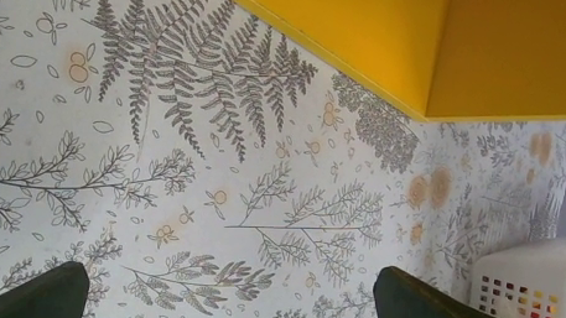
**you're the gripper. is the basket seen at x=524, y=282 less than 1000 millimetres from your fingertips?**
yes

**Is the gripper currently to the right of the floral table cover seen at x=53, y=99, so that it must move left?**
yes

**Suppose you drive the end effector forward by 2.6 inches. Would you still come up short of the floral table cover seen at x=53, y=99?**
yes

